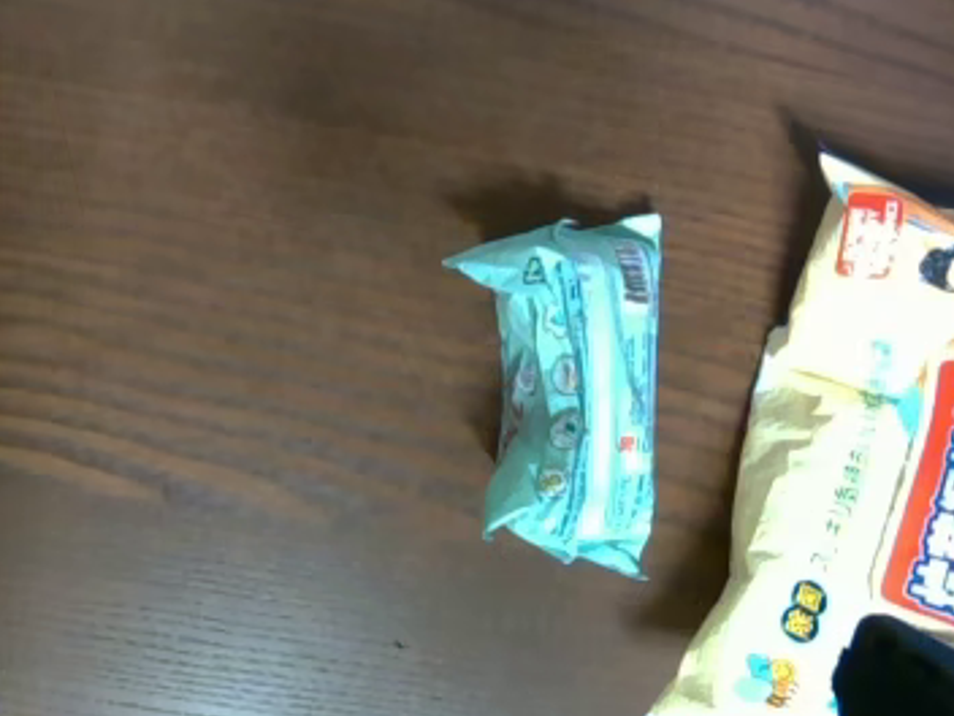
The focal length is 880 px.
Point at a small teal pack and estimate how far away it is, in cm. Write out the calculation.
Position in the image: (570, 275)
Edge pixels: (552, 226), (552, 554)
Size in pixels = 554 - 226 = 328 px
True size ≈ 10.7 cm
Depth = focal length · true size / size in pixels = 880 · 10.7 / 328 = 28.7 cm
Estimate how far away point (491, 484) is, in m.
0.29
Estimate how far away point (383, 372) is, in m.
0.32
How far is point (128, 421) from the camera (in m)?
0.31
